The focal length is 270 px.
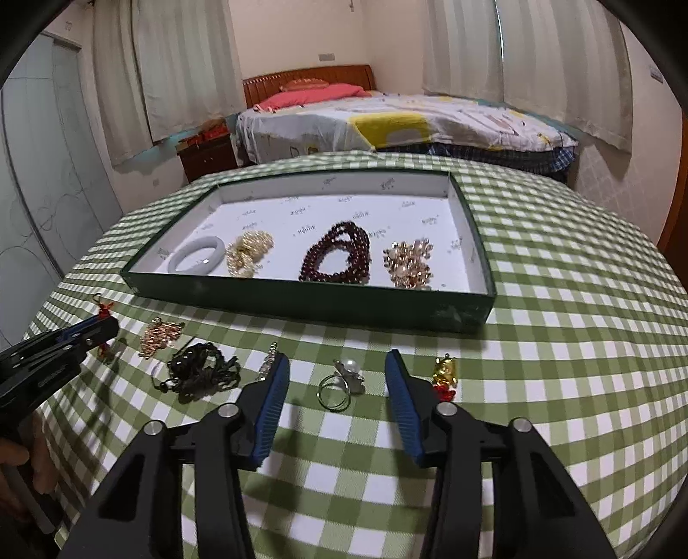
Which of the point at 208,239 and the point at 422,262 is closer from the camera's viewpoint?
the point at 422,262

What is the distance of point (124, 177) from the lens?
5.532 feet

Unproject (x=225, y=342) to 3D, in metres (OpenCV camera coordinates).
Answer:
(-0.077, 0.034, 0.172)

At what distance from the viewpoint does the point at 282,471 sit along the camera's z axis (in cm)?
10.7

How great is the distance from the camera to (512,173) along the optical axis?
1.364 ft

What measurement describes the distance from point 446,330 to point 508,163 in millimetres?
957

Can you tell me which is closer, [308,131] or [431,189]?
[431,189]

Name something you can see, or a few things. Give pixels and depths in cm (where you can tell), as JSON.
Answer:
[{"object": "dark red bead strand", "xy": [339, 258]}, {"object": "dark green tray", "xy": [301, 299], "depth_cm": 16.3}, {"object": "pearl brooch", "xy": [408, 262], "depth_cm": 18.7}, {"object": "pearl ring", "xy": [342, 383]}]

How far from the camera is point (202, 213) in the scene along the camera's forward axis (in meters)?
0.325

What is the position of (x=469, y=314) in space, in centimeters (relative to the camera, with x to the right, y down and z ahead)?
(7.8, 1.2, 13.9)

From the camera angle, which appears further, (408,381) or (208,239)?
(208,239)

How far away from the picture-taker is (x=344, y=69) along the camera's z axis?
6.458 ft

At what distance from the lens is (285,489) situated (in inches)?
3.94

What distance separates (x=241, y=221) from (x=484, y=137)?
790mm

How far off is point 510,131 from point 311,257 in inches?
41.70

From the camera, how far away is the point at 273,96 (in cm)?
175.3

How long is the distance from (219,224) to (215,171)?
199.2cm

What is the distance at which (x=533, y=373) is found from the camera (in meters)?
0.122
